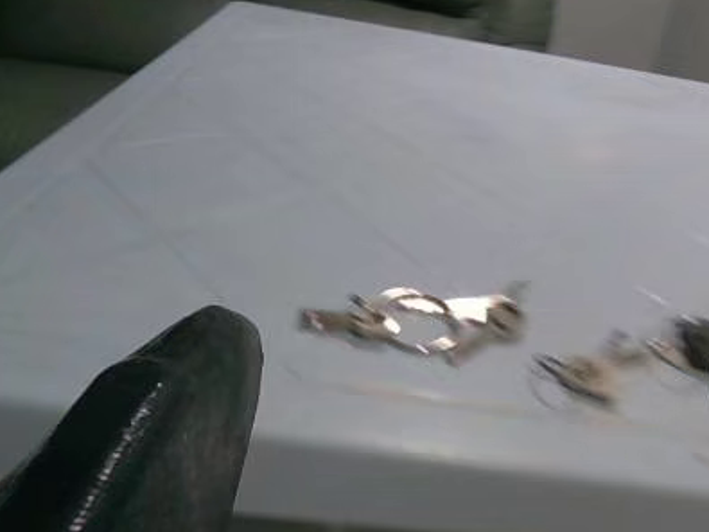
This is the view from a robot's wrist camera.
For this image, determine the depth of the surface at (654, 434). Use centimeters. 28
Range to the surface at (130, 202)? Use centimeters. 40
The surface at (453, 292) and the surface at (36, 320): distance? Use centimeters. 18
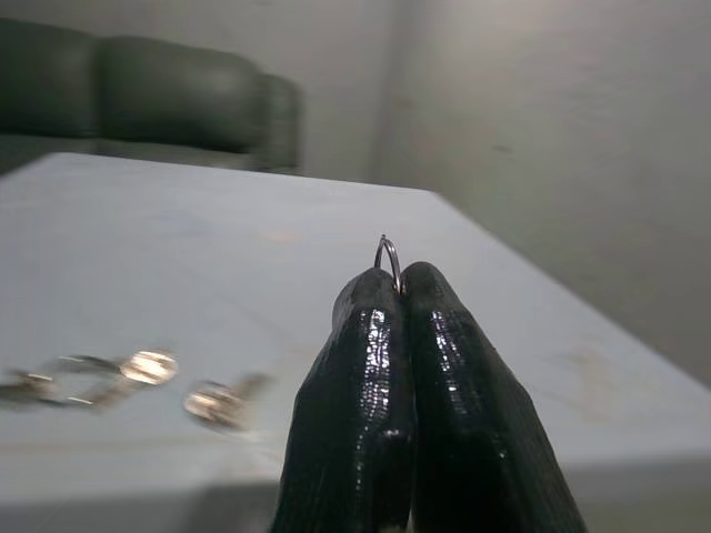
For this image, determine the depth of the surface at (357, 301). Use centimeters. 8
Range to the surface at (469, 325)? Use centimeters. 7
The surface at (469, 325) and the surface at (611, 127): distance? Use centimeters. 92
